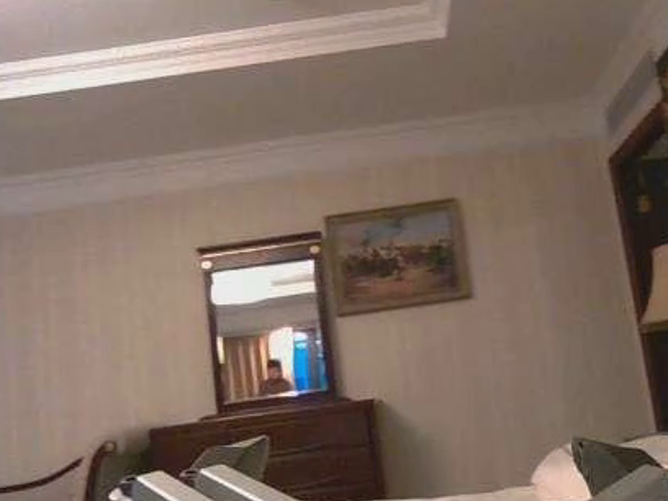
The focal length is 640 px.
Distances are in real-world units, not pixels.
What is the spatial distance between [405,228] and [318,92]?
88.3cm

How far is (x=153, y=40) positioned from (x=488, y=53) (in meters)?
1.504

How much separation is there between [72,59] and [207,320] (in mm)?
1444

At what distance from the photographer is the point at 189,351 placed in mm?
3601

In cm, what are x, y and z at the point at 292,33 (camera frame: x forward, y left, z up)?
(288.9, 17.3, 93.5)

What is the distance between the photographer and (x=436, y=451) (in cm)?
334.5

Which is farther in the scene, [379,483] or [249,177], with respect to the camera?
[249,177]

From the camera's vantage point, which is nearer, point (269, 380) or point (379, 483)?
point (379, 483)

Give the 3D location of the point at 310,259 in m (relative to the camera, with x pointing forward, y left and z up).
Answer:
(3.621, 0.125, -0.055)

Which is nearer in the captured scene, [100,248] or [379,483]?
[379,483]

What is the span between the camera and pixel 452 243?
11.731 ft

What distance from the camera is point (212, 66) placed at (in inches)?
115.21

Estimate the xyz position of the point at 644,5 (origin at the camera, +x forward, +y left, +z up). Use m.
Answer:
(2.771, -1.354, 1.069)

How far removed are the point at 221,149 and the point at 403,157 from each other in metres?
1.040

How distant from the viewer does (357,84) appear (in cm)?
323.0

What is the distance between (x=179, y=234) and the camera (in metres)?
3.753

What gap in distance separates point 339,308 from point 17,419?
73.75 inches

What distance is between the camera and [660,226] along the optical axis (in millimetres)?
3282

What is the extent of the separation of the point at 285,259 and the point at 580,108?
74.39 inches

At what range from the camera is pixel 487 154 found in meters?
3.662

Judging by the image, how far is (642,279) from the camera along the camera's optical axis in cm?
328.2
